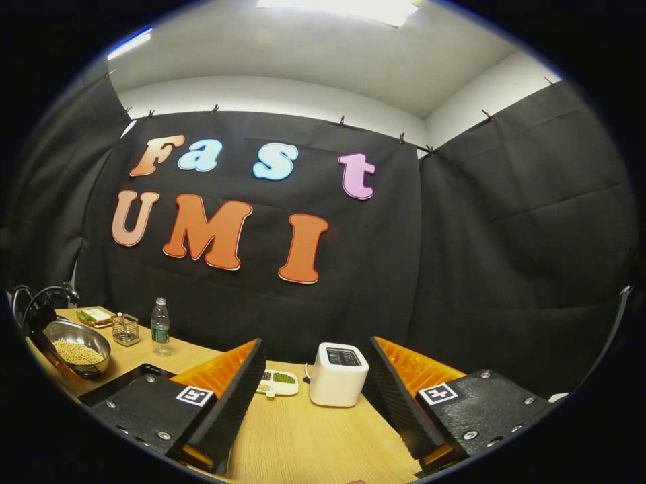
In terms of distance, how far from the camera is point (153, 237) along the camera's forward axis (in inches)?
29.01

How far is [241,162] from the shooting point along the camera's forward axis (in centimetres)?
87.4

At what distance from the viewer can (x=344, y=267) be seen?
88.8cm

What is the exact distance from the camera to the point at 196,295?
747 millimetres

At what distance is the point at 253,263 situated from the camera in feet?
2.681

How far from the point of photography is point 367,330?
864 mm

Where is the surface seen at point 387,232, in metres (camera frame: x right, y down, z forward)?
(0.297, -0.051, 0.953)

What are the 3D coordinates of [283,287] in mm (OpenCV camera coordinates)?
(-156, 205, 828)

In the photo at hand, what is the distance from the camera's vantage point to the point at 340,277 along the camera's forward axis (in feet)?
2.879

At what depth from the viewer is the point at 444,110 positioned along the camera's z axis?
1557 mm

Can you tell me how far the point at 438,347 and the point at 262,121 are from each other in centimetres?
150.2

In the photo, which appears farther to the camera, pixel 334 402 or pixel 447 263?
pixel 447 263

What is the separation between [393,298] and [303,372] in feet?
1.752

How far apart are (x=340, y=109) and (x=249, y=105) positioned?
0.834 meters

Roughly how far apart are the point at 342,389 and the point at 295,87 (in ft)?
8.146

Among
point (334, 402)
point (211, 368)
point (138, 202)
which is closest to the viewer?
point (211, 368)

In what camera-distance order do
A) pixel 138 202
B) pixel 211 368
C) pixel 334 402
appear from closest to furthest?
pixel 211 368
pixel 334 402
pixel 138 202

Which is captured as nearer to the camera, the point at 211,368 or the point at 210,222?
the point at 211,368

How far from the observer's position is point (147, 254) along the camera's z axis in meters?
0.721

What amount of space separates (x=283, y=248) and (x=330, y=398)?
2.085 feet

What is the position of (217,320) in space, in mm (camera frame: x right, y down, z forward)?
(-431, 362, 748)

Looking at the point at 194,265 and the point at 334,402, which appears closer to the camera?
the point at 334,402

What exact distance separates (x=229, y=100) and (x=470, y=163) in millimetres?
1986
